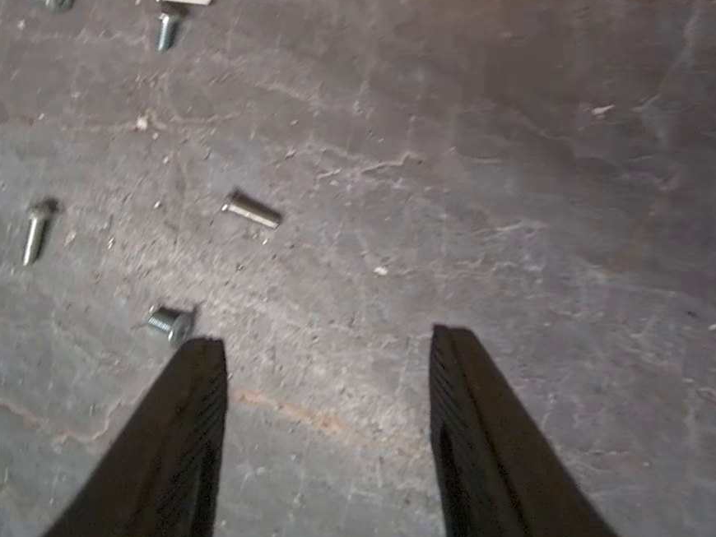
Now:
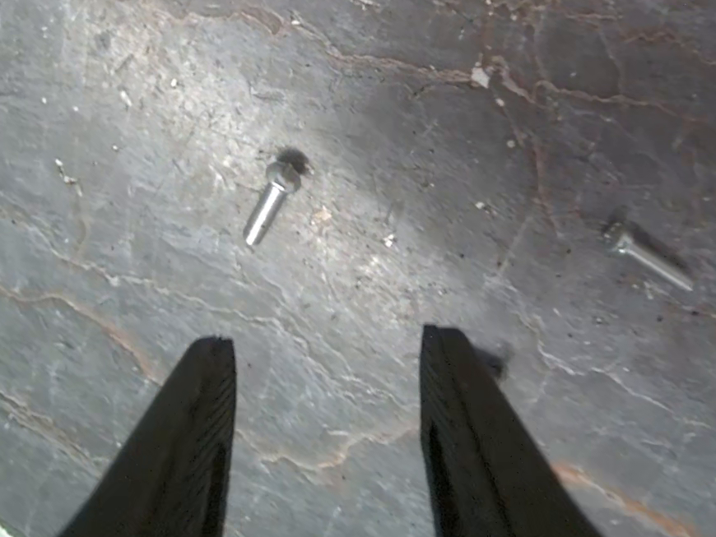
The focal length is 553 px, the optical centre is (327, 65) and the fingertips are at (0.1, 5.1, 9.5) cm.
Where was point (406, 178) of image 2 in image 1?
[113, 197]
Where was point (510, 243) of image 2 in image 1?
[178, 226]
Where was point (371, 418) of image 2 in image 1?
[120, 385]
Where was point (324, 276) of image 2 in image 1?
[77, 280]
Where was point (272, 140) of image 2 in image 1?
[37, 193]
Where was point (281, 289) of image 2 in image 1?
[52, 296]
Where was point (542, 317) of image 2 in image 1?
[207, 274]
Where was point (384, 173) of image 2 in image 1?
[101, 197]
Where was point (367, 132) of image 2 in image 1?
[87, 174]
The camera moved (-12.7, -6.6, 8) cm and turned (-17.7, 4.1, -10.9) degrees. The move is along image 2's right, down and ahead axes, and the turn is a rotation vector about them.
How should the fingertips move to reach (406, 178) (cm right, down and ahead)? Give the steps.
Match in image 1: (113, 197)
Lens distortion: small
Without the rotation = (113, 197) rotated by (17.7, -4.1, 10.9) degrees = (64, -21)
Shift in x = 64 - 406 = -342 px
Pixels from centre = 64 - 327 = -263 px
Depth = (focal length * move right - pixels from centre * move ahead) / shift = (553 * (-12.7) - (-263) * 8) / (-342) = (-7023.1 - (-2104)) / (-342) = -4919.1 / (-342) = 14.4 cm
Right of the camera: about 2.0 cm
Down from the camera: about 2.7 cm
Offset = (right, down, depth) - fingertips = (2.0, 2.7, 14.4) - (0.1, 5.1, 9.5) = (1.9, -2.4, 4.9) cm
Is that point where the fingertips would close? no
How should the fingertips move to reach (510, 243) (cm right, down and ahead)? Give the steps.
Match in image 1: (178, 226)
Lens distortion: small
Without the rotation = (178, 226) rotated by (17.7, -4.1, 10.9) degrees = (129, 19)
Shift in x = 129 - 510 = -381 px
Pixels from centre = 129 - 327 = -198 px
Depth = (focal length * move right - pixels from centre * move ahead) / shift = (553 * (-12.7) - (-198) * 8) / (-381) = (-7023.1 - (-1584)) / (-381) = -5439.1 / (-381) = 14.3 cm
Right of the camera: about 4.7 cm
Down from the camera: about 4.3 cm
Offset = (right, down, depth) - fingertips = (4.7, 4.3, 14.3) - (0.1, 5.1, 9.5) = (4.6, -0.8, 4.8) cm
Is that point where the fingertips would close? no
